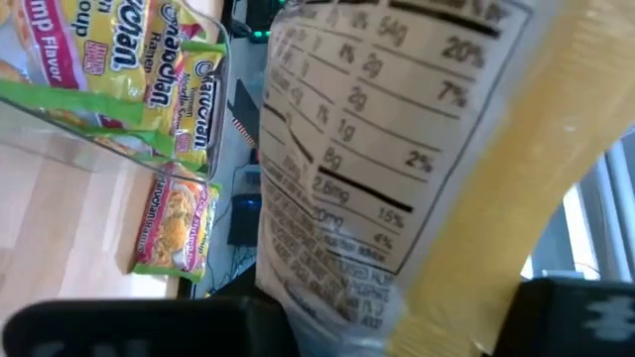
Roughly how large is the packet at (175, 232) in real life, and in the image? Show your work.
True span ≈ 11.5 cm
Endpoints: (168, 274), (185, 180)
Apparent span = √((185 − 168)² + (274 − 180)²) = 96 px
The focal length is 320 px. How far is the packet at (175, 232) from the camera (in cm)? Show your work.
Depth = focal length × true span ÷ apparent span = 320 × 11.5 ÷ 96 = 38.3 cm
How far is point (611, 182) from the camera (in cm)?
261.2
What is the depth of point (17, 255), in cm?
22.8
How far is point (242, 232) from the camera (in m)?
2.612
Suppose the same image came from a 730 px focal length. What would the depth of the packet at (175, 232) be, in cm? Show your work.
Depth = focal length × true span ÷ apparent span = 730 × 11.5 ÷ 96 = 87.4 cm
